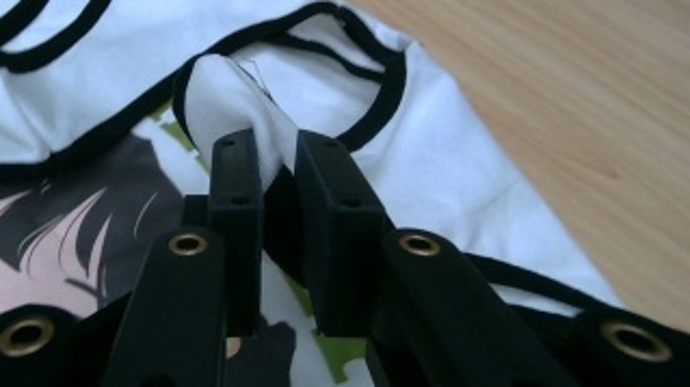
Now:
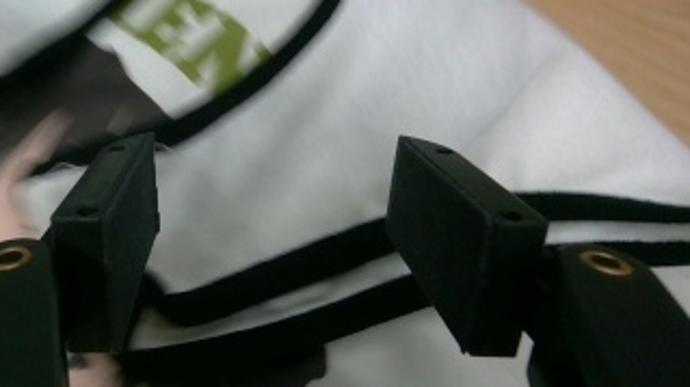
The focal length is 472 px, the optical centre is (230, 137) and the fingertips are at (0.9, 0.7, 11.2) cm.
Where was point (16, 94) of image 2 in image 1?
[69, 168]
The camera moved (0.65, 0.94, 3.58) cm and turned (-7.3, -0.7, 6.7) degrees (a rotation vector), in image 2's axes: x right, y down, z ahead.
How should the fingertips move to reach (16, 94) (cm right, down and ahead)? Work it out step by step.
Match in image 1: (69, 168)
Lens distortion: small
Without the rotation = (69, 168) rotated by (7.3, 0.7, -6.7) degrees = (77, 126)
Disparity in x = 77 − 16 = 61 px
Pixels from centre = 77 − 230 = -153 px
Depth = (focal length × move right − pixels from centre × move ahead) ÷ disparity = (472 × 0.65 − (-153) × 3.58) ÷ 61 = (306.8 − (-547.74)) ÷ 61 = 854.54 ÷ 61 = 14.0 cm
Right of the camera = (x − centre x) × depth ÷ focal length = (16 − 230) × 14.0 ÷ 472 = -6.3 cm
Down from the camera = (y − centre y) × depth ÷ focal length = (94 − 137) × 14.0 ÷ 472 = -1.3 cm
From the fingertips = (right, down, depth) − fingertips = (-6.3, -1.3, 14.0) − (0.9, 0.7, 11.2) = (-7.2, -2.0, 2.8) cm
Between the fingers? no
